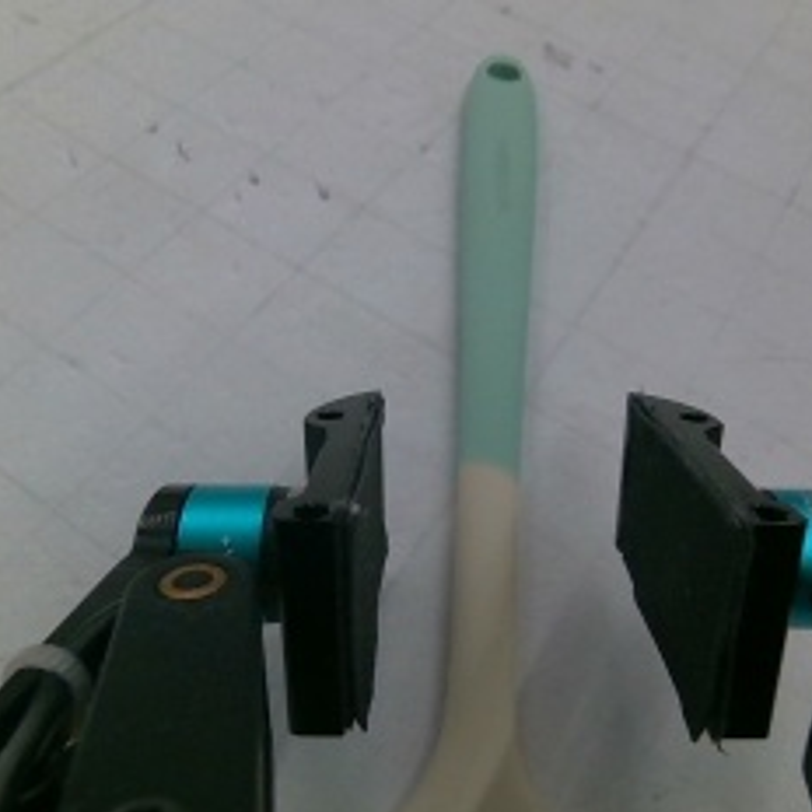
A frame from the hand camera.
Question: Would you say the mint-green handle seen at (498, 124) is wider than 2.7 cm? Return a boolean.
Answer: False

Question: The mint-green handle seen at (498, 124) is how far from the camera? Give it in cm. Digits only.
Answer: 16.2

